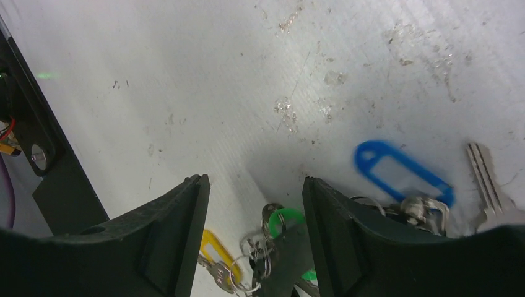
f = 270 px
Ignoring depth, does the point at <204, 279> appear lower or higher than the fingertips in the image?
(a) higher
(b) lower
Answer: (b) lower
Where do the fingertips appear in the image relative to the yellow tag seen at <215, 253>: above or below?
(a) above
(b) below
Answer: (a) above
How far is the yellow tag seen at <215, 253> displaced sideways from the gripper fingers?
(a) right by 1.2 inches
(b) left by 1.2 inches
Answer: (b) left by 1.2 inches
